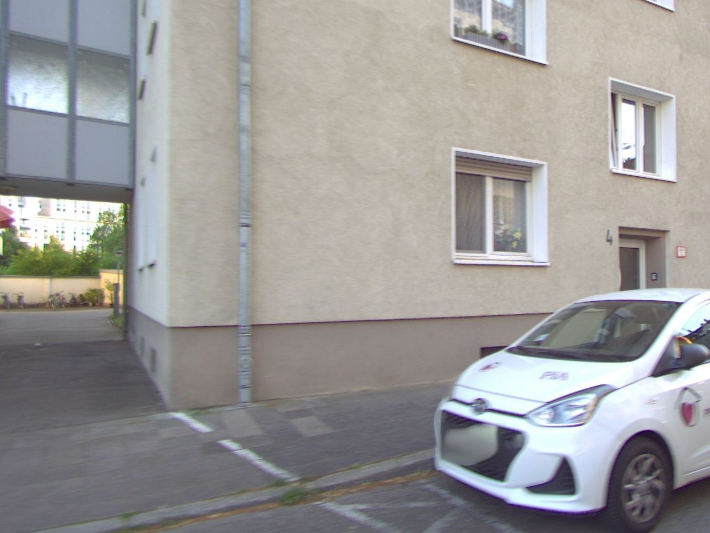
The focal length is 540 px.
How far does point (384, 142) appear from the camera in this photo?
710cm

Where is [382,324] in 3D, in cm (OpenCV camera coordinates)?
(38, 73, 714)

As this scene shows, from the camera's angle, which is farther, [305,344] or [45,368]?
[45,368]

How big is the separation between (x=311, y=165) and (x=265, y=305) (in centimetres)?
169

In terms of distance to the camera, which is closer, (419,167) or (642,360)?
(642,360)

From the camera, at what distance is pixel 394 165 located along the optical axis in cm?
720

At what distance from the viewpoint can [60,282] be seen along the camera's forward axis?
4503 cm

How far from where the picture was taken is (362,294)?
6.99m

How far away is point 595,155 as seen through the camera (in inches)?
344

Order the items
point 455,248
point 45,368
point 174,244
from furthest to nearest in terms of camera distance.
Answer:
point 45,368, point 455,248, point 174,244

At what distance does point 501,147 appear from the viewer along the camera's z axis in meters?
7.90

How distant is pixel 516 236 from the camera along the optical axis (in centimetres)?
865

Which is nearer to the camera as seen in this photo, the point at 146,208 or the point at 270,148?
the point at 270,148

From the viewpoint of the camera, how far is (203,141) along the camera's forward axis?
6.26 metres

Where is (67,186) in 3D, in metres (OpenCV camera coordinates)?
(-6.51, -1.75, 13.47)

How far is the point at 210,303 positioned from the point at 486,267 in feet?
12.5

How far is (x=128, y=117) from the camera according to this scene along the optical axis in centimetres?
1261

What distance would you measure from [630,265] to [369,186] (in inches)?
237

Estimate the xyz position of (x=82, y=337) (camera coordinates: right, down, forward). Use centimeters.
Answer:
(-633, 160, 1374)

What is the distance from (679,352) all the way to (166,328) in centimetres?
497

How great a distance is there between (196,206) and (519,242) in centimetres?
509

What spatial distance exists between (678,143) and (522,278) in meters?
4.62

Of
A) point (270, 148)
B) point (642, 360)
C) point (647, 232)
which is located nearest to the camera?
point (642, 360)
